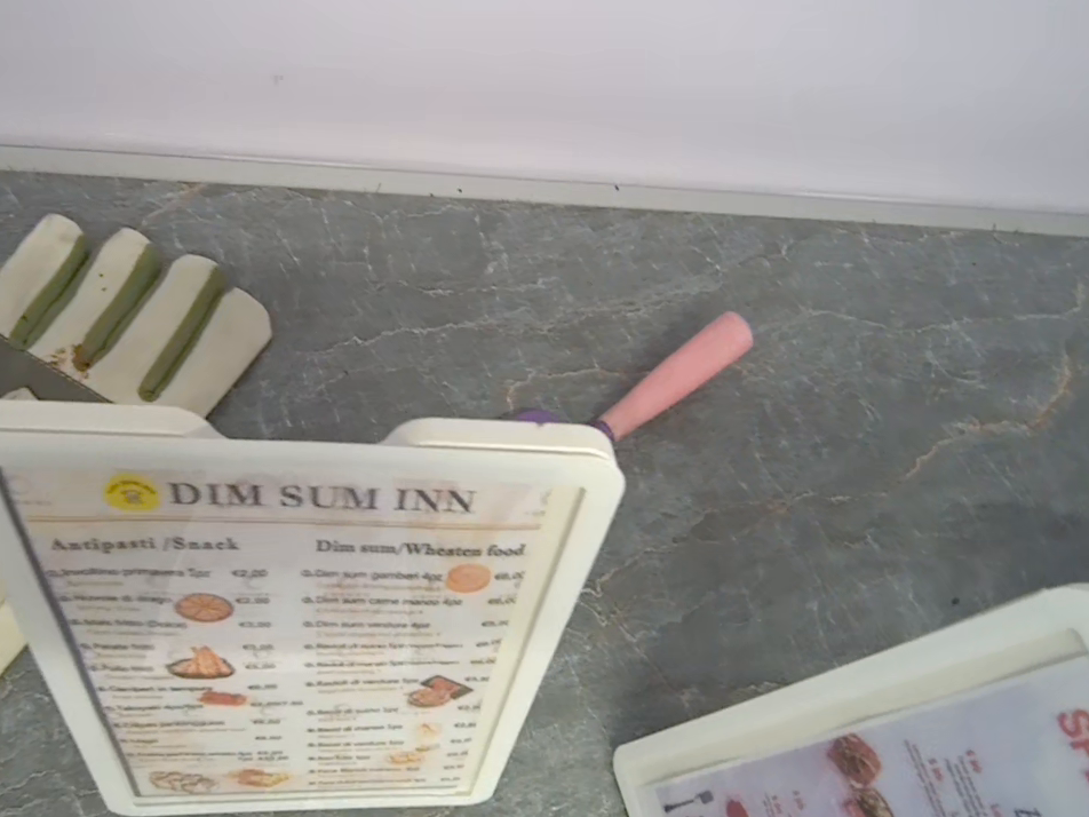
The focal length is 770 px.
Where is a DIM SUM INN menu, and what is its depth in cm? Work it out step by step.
Pixel: (292, 621)
Endpoints: (64, 629), (523, 645)
Size in the image = √((523 − 64)² + (645 − 629)²) = 459 px
Physical size ≈ 14.5 cm
Distance from the camera = focal length × physical size / size in the image = 770 × 14.5 / 459 = 24.3 cm
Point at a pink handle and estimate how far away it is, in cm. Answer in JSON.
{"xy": [718, 346], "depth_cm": 44.9}
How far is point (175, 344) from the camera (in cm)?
42.3
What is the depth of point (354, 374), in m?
0.445
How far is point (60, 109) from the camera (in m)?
0.476
